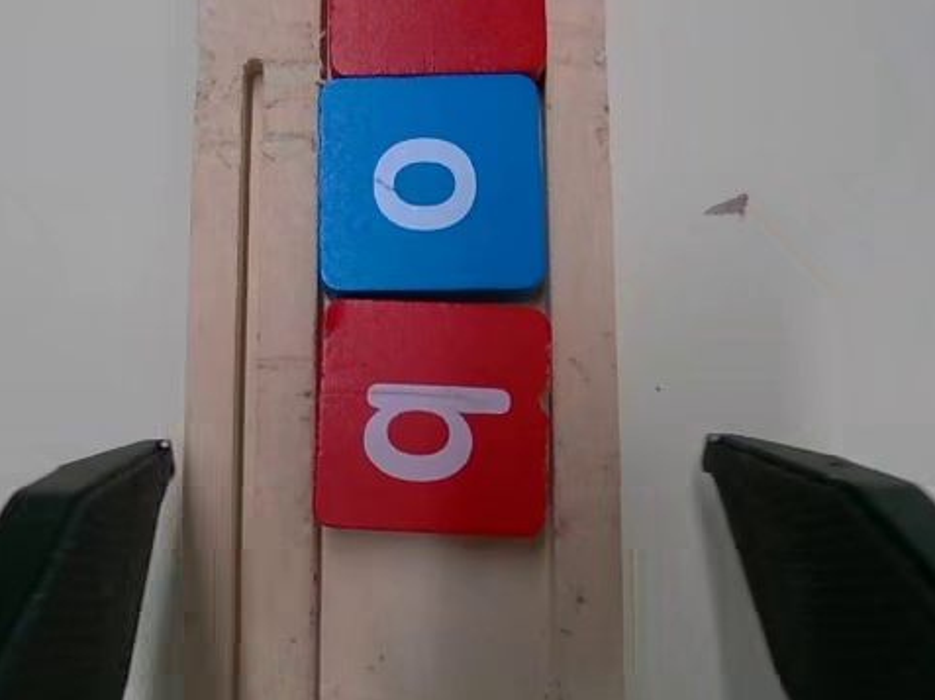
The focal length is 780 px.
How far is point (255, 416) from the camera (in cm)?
11.6
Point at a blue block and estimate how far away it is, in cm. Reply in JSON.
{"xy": [432, 161], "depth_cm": 11.2}
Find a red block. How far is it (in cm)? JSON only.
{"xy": [436, 426], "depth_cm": 10.4}
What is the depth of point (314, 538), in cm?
11.3
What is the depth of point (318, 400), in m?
0.114
